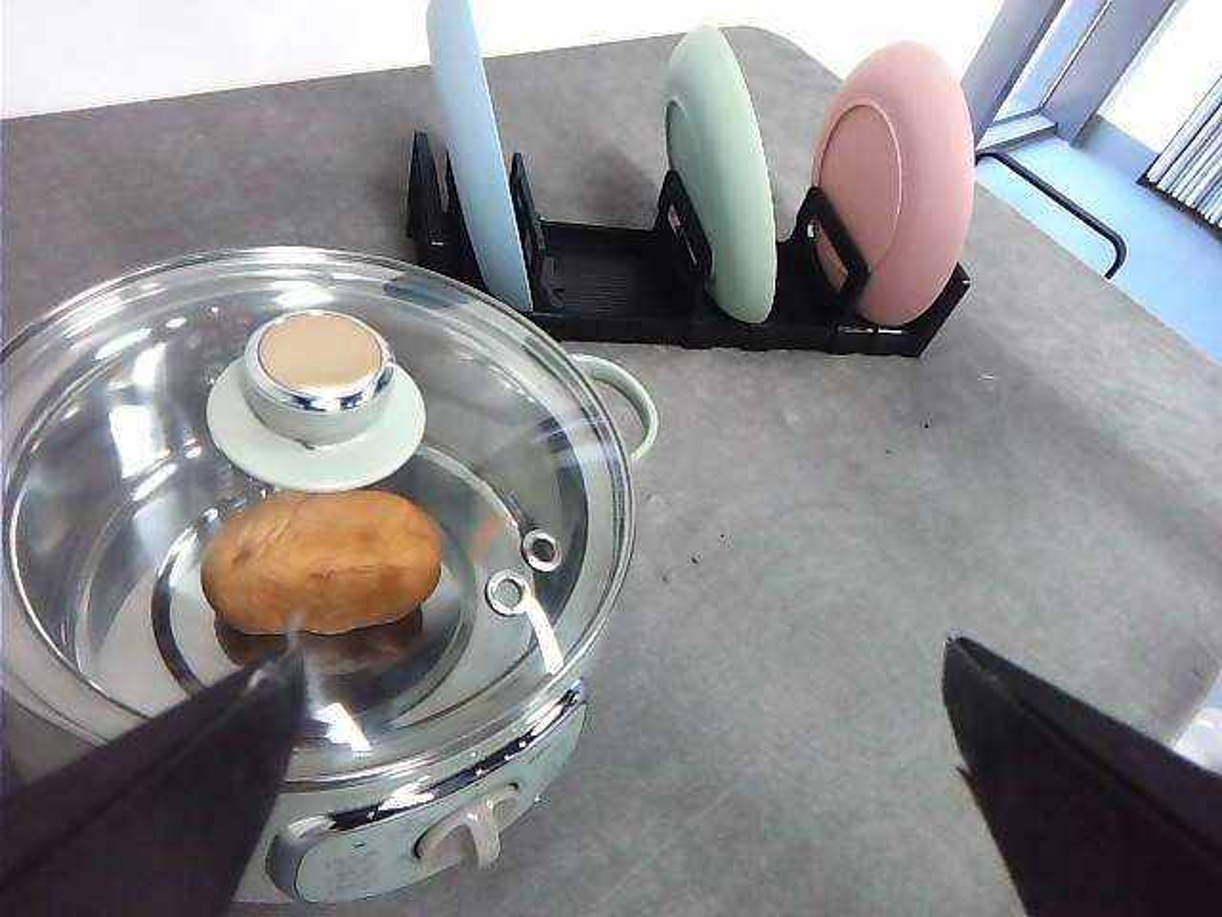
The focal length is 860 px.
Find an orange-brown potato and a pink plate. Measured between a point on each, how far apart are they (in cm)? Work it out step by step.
Orange-brown potato: at (321, 558), depth ~ 35.0 cm
Pink plate: at (894, 180), depth ~ 59.7 cm
Offset across the image ~ 38.2 cm
Depth offset = 59.7 - 35.0 = 24.7 cm
Distance = sqrt(offset across the image**2 + depth offset**2) = sqrt(38.2**2 + 24.7**2) = 45.5 cm
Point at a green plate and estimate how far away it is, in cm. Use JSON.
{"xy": [718, 170], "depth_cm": 54.1}
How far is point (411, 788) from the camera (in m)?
0.28
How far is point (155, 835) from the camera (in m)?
0.09
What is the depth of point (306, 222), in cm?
62.9
